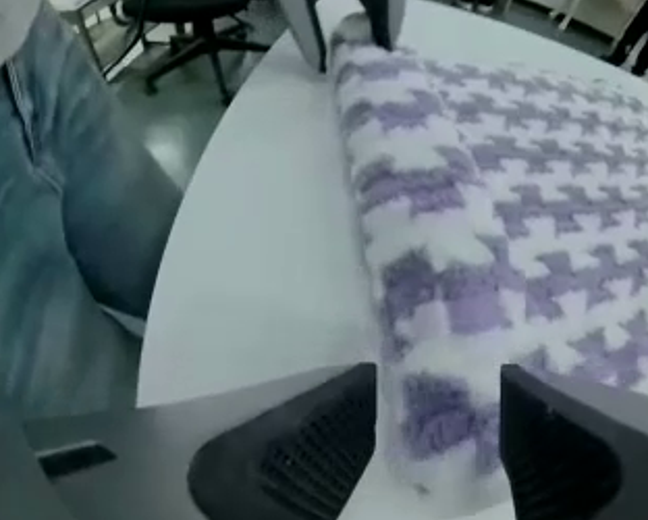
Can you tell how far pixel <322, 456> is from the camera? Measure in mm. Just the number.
92
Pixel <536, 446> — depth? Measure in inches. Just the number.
2.8
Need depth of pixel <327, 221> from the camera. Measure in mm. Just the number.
171
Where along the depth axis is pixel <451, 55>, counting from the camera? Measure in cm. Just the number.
25.2
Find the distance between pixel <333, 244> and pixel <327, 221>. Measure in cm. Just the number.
1.4
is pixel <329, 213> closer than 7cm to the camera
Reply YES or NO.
NO
